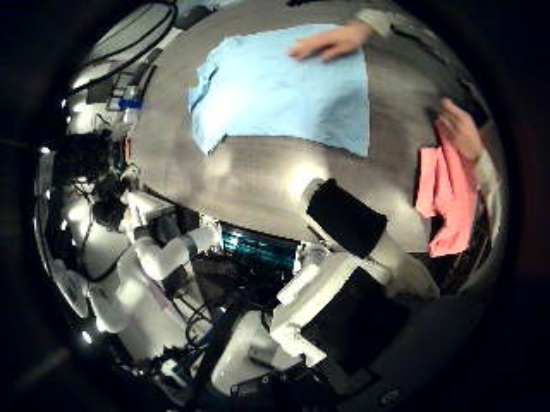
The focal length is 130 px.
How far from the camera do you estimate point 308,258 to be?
0.378m

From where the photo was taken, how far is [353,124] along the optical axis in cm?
21.0

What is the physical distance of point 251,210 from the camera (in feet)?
1.158

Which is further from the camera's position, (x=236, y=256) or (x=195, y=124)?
(x=236, y=256)

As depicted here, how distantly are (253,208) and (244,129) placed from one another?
210mm

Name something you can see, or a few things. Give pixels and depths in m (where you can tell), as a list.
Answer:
- pink cloth (451,186)
- tabletop (275,172): 0.303 m
- light blue garment (284,90): 0.241 m

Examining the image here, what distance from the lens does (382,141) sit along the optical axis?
197 mm

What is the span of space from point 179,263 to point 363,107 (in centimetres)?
67.5

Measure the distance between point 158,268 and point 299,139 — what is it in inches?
21.40

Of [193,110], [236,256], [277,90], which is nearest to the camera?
[277,90]

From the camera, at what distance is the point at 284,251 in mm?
441

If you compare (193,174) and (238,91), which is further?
(193,174)

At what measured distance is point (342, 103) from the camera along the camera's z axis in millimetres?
206

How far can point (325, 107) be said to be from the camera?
22.3 centimetres

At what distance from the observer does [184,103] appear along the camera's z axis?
368mm

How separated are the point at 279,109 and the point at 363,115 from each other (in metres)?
0.185

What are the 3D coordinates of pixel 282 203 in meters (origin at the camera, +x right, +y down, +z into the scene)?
(0.031, 0.002, 0.315)

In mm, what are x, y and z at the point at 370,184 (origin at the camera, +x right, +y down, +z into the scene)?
(211, -38, 228)
